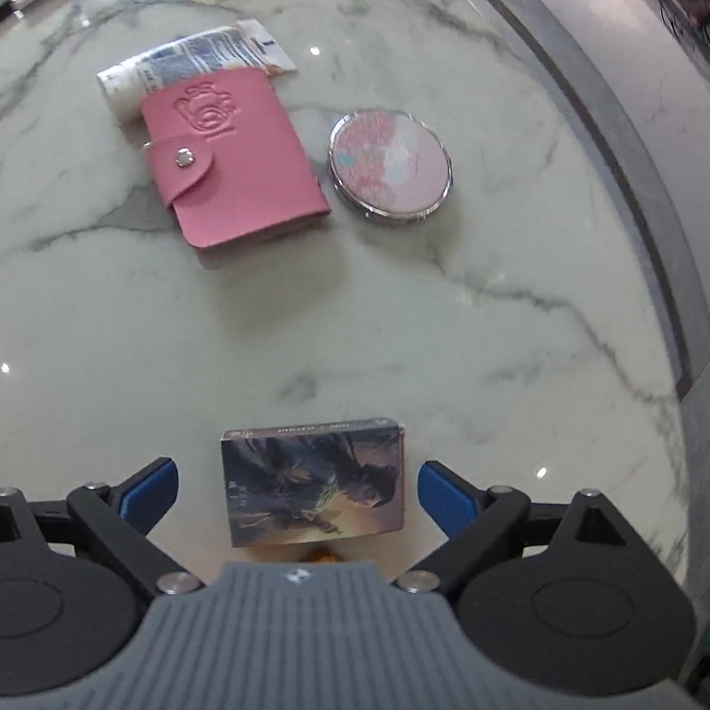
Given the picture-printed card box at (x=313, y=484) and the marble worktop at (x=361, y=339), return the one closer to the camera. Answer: the picture-printed card box
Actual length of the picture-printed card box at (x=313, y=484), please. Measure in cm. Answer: I'd say 7.6 centimeters.
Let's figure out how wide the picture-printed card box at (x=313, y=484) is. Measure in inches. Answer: Somewhere near 2.0 inches.
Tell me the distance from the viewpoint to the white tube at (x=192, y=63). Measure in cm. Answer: Close to 18.1 centimeters.
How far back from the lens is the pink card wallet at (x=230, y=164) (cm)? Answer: I'd say 17.2 centimeters.
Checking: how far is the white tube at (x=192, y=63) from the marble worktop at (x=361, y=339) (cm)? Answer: They're about 19.4 centimeters apart.
